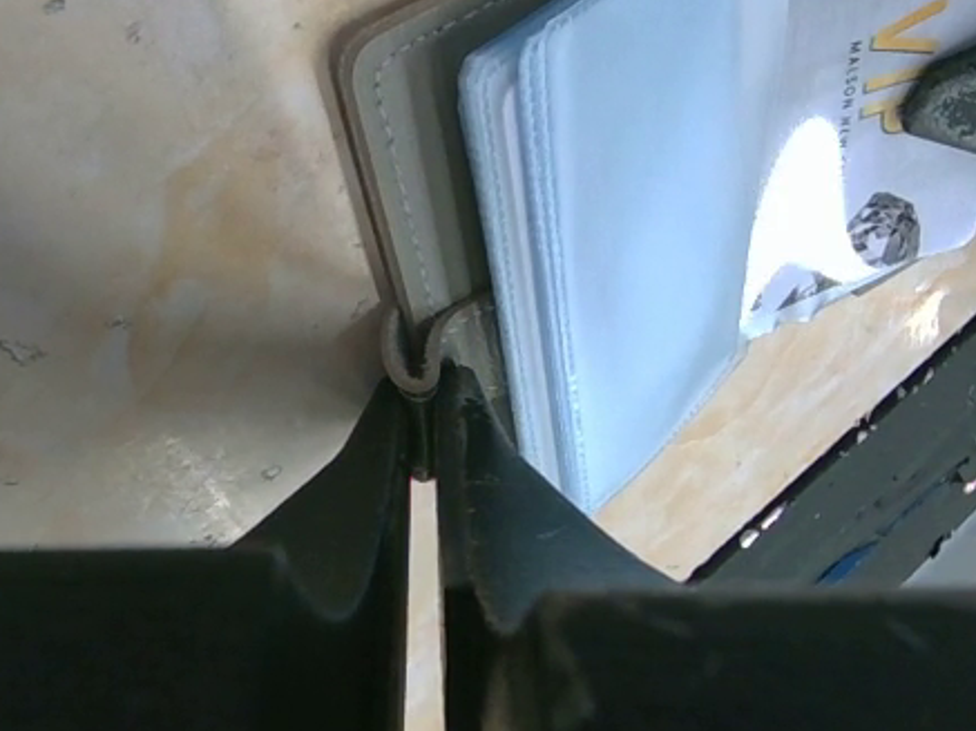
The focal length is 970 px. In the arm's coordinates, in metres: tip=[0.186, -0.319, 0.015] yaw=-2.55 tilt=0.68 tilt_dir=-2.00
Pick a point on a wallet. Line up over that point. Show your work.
Wallet: pixel (555, 200)
Where the gripper would land: (413, 377)
Offset right in the picture ≈ 0.014 m
Offset up in the picture ≈ 0.033 m
Picture right, in the arm's axes = (cos(yaw), sin(yaw)) = (cos(-2.55), sin(-2.55)) = (-0.830, -0.558)
Picture up, in the arm's axes = (-sin(yaw), cos(yaw)) = (0.558, -0.830)
Move = offset right × picture right + offset up × picture up = 0.014 × (-0.830, -0.558) + 0.033 × (0.558, -0.830) = (0.007, -0.035) m
Target = tip + move = (0.186, -0.319) + (0.007, -0.035) = (0.193, -0.354) m
Length of the move = √(0.007² + (-0.035)²) = 0.036 m
Lined up already (within 0.02 m)? 0.036 ≥ 0.02, so no
